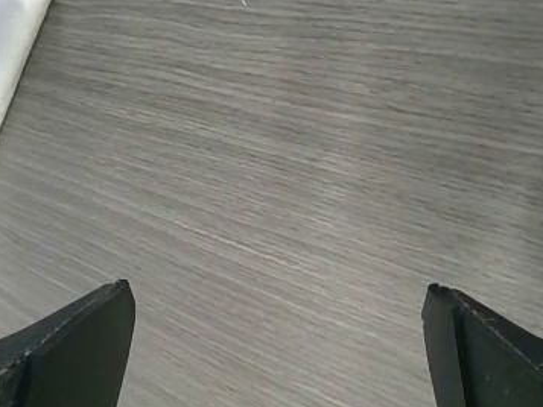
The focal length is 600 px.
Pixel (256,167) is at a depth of 258 mm.
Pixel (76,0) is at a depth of 318 mm.
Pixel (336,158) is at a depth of 232 mm.
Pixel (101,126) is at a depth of 320 mm.
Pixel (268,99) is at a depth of 249 mm.
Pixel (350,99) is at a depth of 225 mm.
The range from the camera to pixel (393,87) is 214 mm.
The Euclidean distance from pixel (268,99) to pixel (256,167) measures 30 mm.
